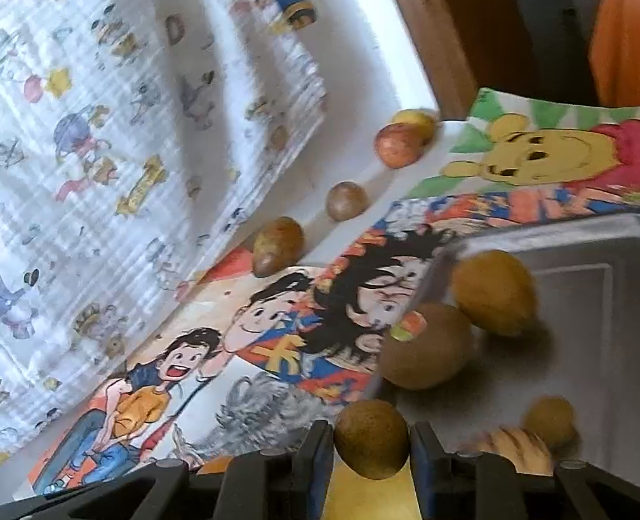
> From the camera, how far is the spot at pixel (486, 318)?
approximately 27.8 cm
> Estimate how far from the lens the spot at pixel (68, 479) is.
approximately 37.4 cm
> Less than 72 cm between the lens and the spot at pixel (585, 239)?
yes
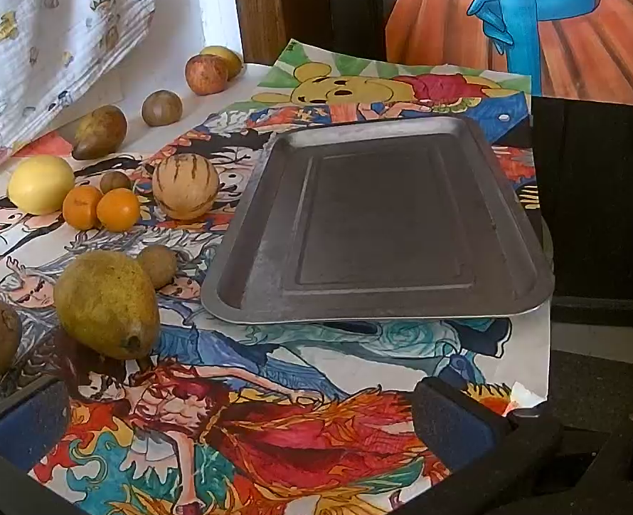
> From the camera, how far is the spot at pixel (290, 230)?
approximately 38.1 cm
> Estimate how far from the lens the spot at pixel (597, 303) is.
approximately 114.1 cm
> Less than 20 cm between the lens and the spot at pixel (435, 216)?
no
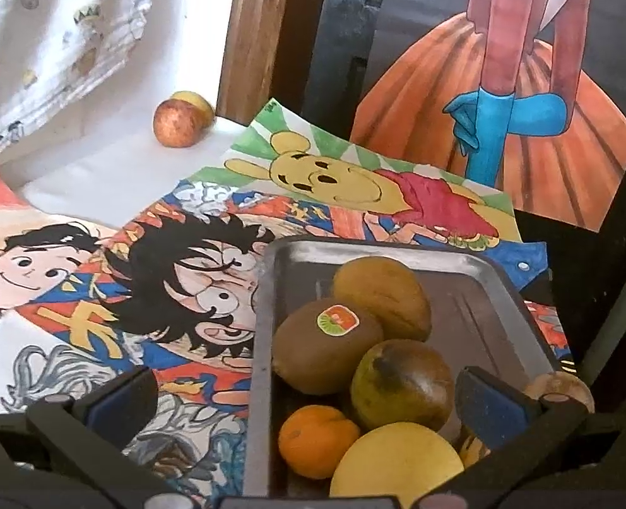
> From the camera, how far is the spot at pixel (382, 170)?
approximately 61.2 cm
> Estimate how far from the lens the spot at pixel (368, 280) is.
approximately 28.4 cm
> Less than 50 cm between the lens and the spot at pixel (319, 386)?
yes
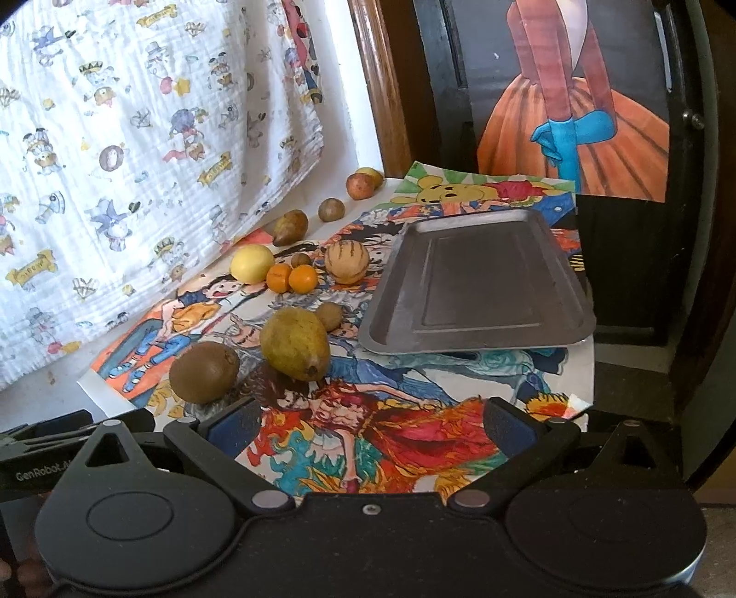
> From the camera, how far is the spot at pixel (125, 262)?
approximately 35.4 cm
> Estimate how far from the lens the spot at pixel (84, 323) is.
approximately 32.0 cm
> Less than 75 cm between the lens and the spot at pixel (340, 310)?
yes
